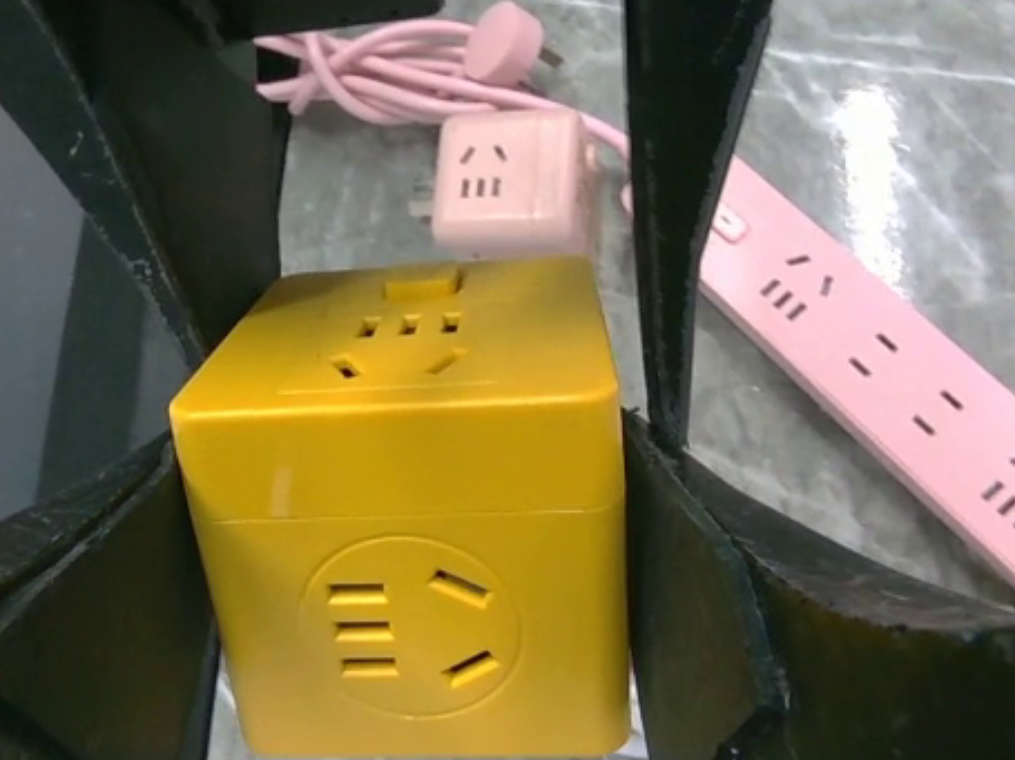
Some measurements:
From the camera's view, compared with the yellow plug, is the pink power strip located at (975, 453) right or left? right
With fingers that open to 0.03 meters, is the yellow plug narrow enough for the gripper to close around it? Answer yes or no. no
If the yellow plug stays put, does the pink power strip need a nudge closer to the camera or farther from the camera to meet it? closer
